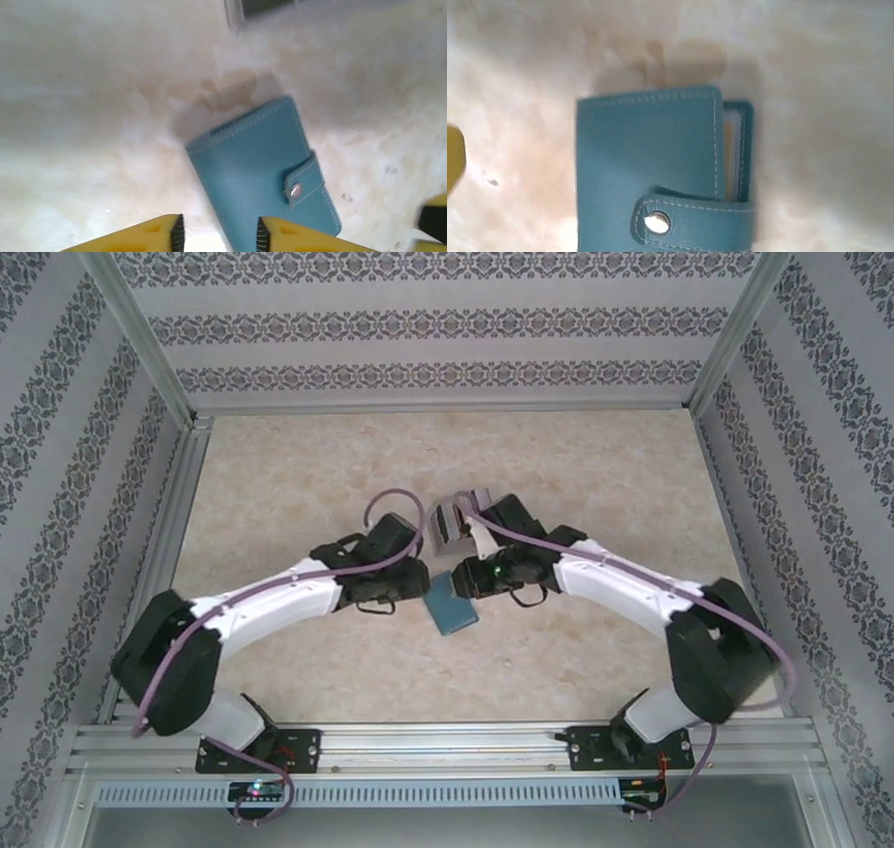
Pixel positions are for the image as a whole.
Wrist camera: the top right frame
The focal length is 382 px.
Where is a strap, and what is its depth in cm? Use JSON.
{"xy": [697, 226], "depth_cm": 14.6}
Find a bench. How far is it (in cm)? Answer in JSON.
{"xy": [508, 47], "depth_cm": 21.7}
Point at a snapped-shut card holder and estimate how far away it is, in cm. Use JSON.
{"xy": [653, 211], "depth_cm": 15.1}
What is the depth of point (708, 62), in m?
0.169
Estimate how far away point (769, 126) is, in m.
0.159
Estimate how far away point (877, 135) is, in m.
0.142
